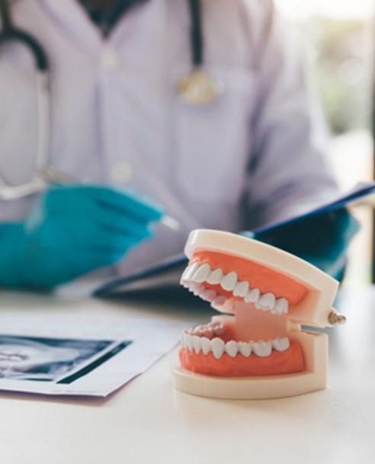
Tell me which of the stethoscope chest piece and the dental teeth model seen at (254, 320) sits nearer to the lens. -> The dental teeth model.
Does a 2 centimetres opening suffice to grasp the stethoscope chest piece across its width? -> No.
What would you say the width of the dental teeth model seen at (254, 320) is? -> 7.7 centimetres.
